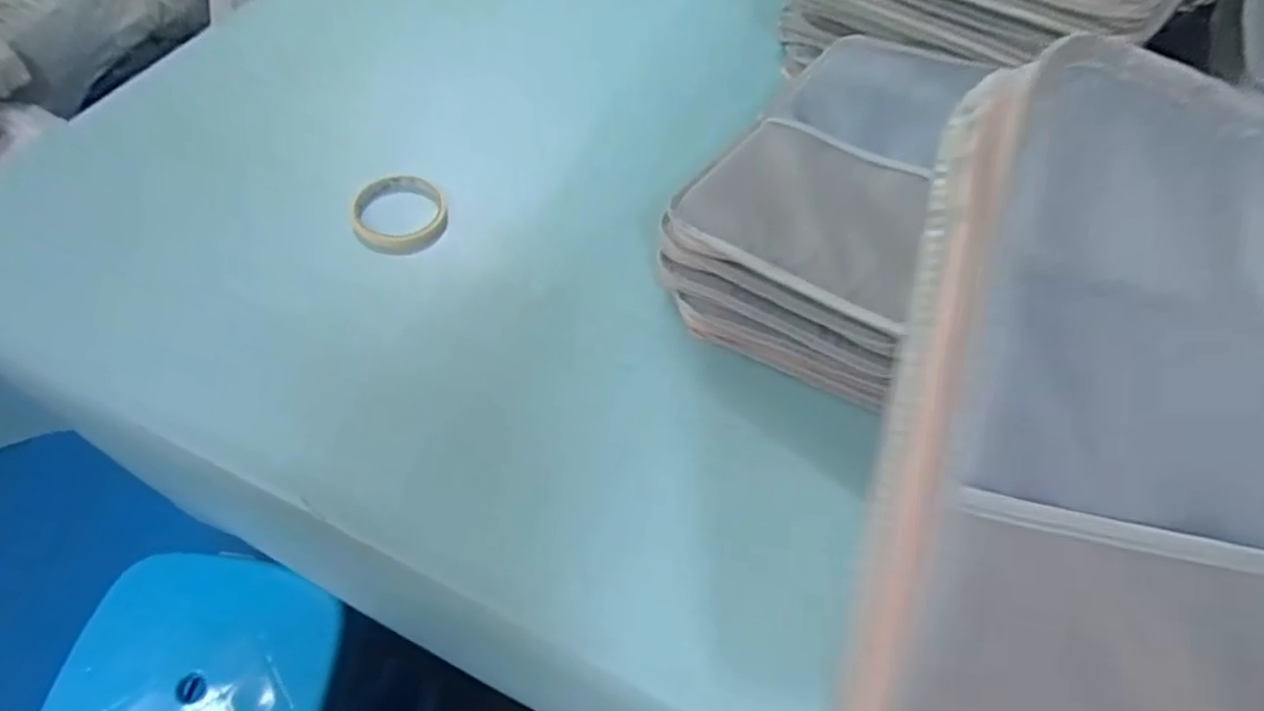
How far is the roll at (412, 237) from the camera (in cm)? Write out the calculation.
Edges: (351, 215), (448, 215)
Physical size ≈ 8.9 cm
Apparent size = 448 - 351 = 97 px
Focal length ≈ 670 px
Distance = focal length · physical size / apparent size = 670 · 8.9 / 97 = 61.5 cm
